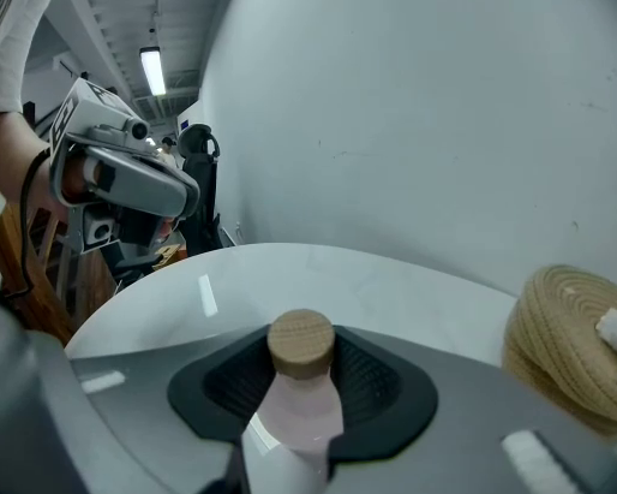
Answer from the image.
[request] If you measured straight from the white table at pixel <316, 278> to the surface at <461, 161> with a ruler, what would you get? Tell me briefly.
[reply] ~28.6 cm
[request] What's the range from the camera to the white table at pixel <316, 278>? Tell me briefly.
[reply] Approximately 28.8 cm.
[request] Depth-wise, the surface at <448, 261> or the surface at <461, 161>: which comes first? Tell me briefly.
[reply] The surface at <461, 161>, it seems.
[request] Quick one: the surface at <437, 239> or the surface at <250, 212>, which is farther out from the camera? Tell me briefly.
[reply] Farther: the surface at <250, 212>
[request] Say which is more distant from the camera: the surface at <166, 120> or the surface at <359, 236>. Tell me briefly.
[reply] It's the surface at <166, 120>.
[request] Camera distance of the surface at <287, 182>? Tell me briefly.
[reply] 62.8 cm or so.
